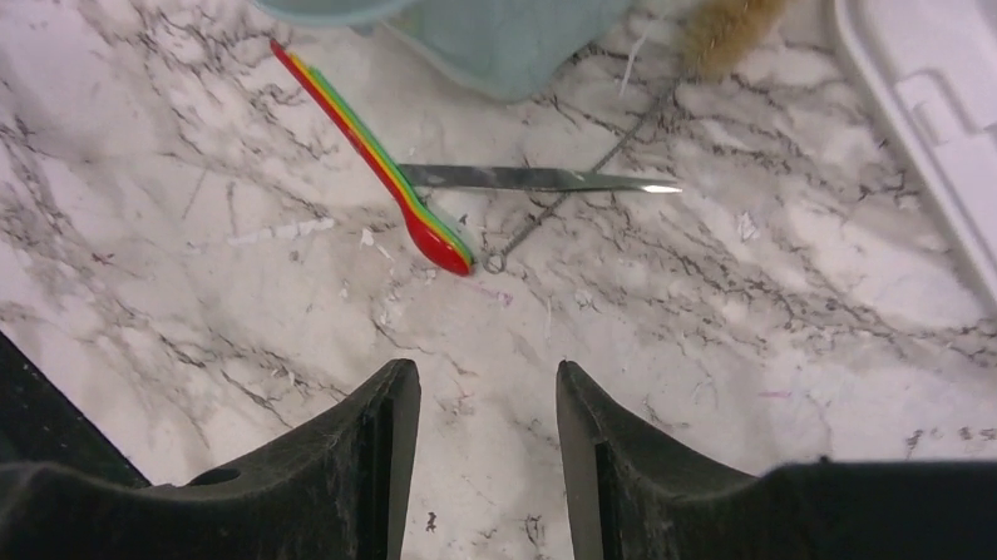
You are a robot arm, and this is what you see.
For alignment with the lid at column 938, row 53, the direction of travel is right.
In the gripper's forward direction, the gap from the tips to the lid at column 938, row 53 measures 10 cm.
